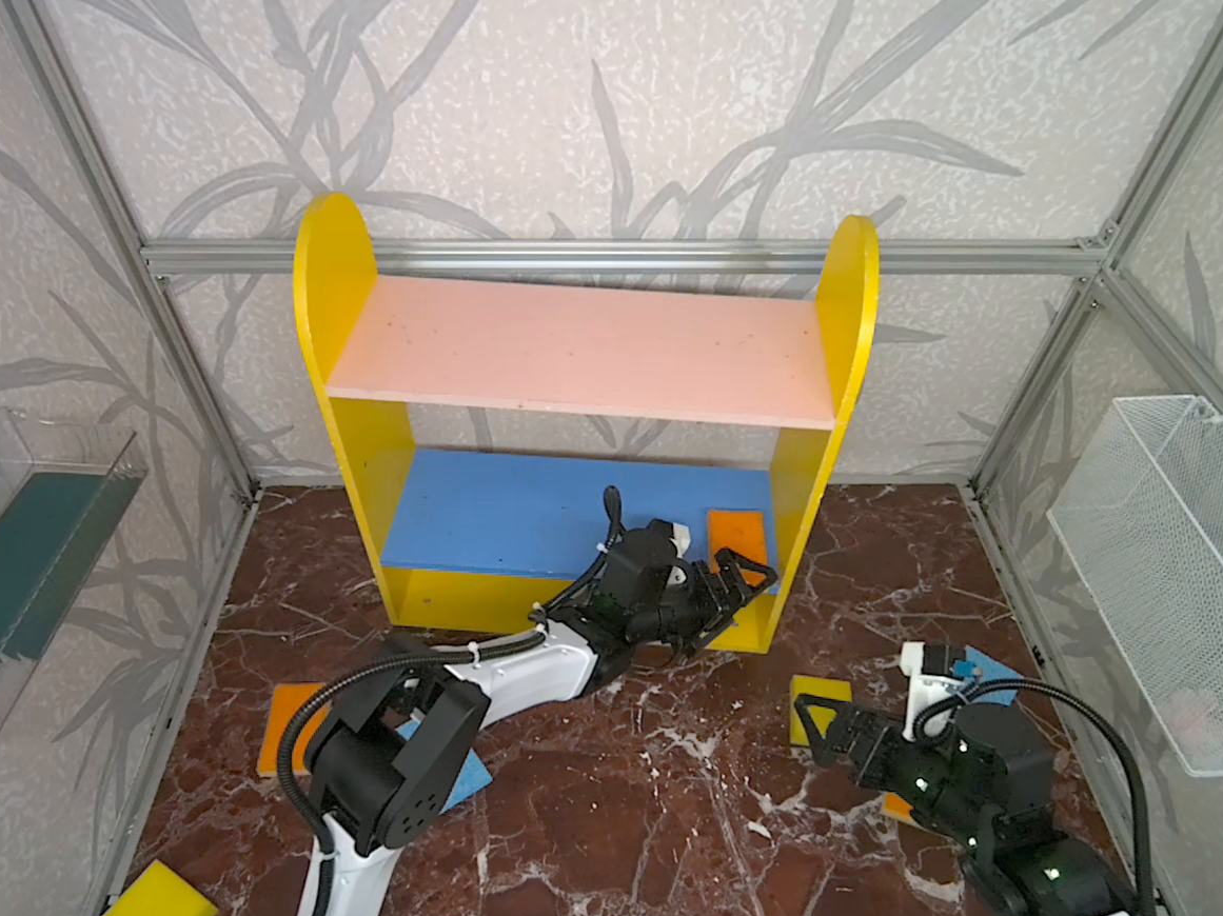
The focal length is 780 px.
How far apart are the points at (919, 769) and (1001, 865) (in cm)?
10.5
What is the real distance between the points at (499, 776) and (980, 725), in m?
0.537
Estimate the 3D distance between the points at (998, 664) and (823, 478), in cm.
43.9
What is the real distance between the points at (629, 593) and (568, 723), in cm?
29.7
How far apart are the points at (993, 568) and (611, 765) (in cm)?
65.5
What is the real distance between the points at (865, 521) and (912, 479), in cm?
15.1
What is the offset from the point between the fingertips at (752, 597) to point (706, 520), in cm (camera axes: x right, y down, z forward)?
-4.0, -9.3, 8.7
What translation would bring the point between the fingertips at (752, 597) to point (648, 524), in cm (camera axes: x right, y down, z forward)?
-12.1, -8.5, 0.7
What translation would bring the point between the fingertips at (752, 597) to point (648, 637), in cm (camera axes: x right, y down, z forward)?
-13.0, 3.5, -10.1
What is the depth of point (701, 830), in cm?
88.4
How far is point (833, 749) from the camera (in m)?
0.697
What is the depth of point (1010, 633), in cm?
106.5
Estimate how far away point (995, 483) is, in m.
1.250
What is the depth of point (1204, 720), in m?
0.736
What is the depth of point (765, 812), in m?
0.901
